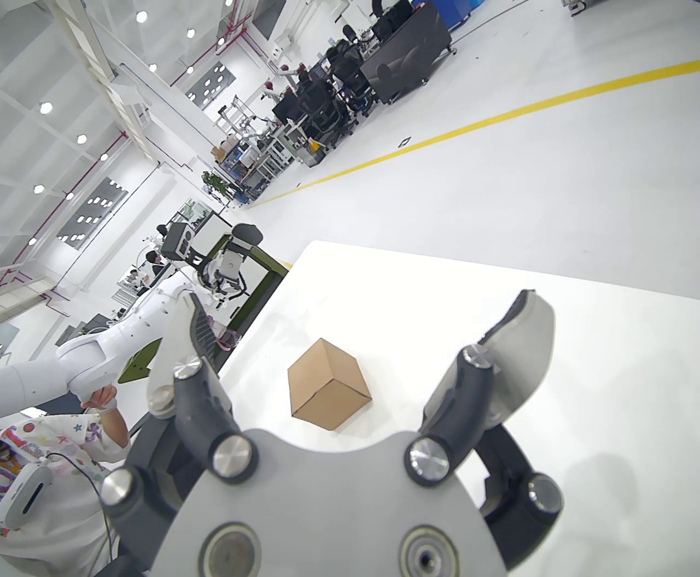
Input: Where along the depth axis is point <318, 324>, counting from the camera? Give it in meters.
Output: 0.569m.
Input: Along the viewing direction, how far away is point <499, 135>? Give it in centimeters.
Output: 155.2cm.
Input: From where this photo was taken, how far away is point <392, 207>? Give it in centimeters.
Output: 197.4cm.
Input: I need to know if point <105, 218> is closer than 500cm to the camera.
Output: No.
